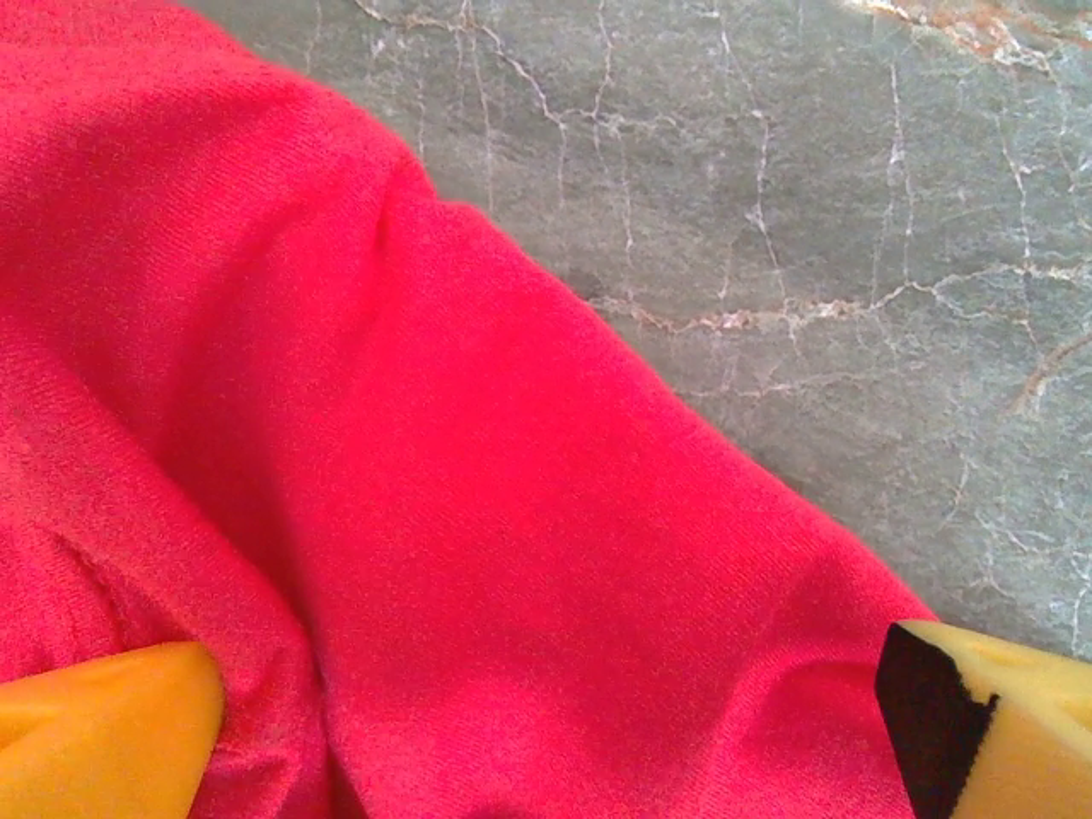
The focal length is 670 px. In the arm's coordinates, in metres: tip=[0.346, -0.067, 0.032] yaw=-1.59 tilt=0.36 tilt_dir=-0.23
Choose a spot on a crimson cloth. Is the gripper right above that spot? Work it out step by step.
Crimson cloth: at (319, 439)
Spot straight below the gripper: (544, 647)
Gap right in the image ~ -0.031 m
Gap up in the image ~ 0.031 m
Image right, in the arm's axes = (cos(yaw), sin(yaw)) = (cos(-1.59), sin(-1.59)) = (-0.019, -1.000)
Image up, in the arm's axes = (-sin(yaw), cos(yaw)) = (1.000, -0.019)
Move = gap right * image right + gap up * image up = -0.031 * (-0.019, -1.000) + 0.031 * (1.000, -0.019) = (0.032, 0.030) m
Goal = tip + move = (0.346, -0.067) + (0.032, 0.030) = (0.378, -0.037) m
Length of the move = sqrt(0.032**2 + 0.030**2) = 0.044 m
Lined up (within 0.02 m)? 0.044 >= 0.02, so no
